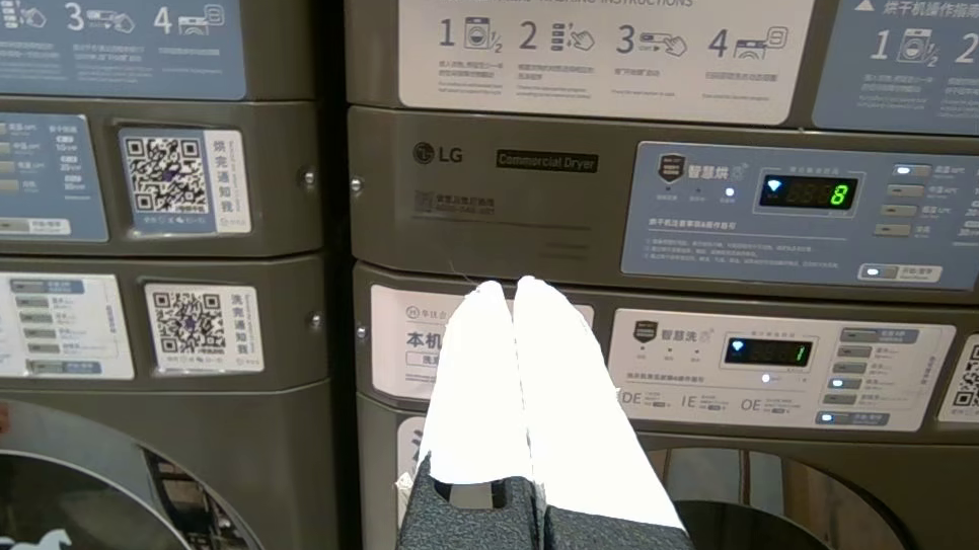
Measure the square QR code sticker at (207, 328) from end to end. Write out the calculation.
Actual span ≈ 9.7 cm
Edges: (152, 328), (259, 328)
Apparent span = 259 − 152 = 107 px
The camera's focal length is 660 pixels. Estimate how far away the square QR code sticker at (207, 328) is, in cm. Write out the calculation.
Depth = focal length × actual span ÷ apparent span = 660 × 9.7 ÷ 107 = 59.8 cm
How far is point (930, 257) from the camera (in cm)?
51.5
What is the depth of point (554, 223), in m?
0.52
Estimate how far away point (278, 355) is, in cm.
62.0
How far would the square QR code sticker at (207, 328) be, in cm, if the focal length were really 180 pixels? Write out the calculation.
Depth = focal length × actual span ÷ apparent span = 180 × 9.7 ÷ 107 = 16.3 cm
